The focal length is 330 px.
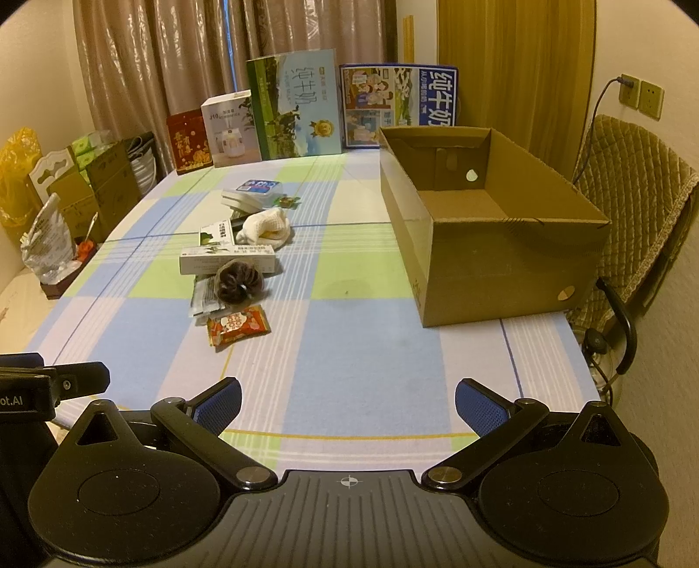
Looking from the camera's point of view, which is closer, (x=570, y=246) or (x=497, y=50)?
(x=570, y=246)

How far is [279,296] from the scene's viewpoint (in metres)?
0.394

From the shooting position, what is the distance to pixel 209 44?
3.732 ft

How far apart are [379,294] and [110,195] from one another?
1.353 meters

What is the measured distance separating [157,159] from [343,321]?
176.2 cm

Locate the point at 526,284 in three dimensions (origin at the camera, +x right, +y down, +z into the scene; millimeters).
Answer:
(185, -19, 306)

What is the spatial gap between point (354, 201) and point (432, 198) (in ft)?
0.458

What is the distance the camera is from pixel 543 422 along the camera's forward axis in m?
0.073

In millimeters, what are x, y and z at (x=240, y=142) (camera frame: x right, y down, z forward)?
(-269, -394, 709)

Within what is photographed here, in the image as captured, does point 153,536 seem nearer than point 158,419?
Yes

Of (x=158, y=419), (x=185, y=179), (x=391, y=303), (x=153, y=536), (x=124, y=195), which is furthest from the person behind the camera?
(x=124, y=195)

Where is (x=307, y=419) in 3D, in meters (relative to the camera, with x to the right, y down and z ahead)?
(-0.036, 0.103, 0.274)

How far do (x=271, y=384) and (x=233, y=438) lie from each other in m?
0.065

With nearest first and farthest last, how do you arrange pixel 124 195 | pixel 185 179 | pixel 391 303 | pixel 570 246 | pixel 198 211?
1. pixel 570 246
2. pixel 391 303
3. pixel 198 211
4. pixel 185 179
5. pixel 124 195

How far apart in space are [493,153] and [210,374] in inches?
22.02

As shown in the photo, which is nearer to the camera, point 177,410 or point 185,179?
point 177,410

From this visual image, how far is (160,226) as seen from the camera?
565mm

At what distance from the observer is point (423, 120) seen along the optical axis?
68.7 cm

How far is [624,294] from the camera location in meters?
0.565

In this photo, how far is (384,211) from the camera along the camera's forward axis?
20.80 inches

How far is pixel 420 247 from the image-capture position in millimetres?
313

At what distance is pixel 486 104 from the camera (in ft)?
2.359

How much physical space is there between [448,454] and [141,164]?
1777 mm
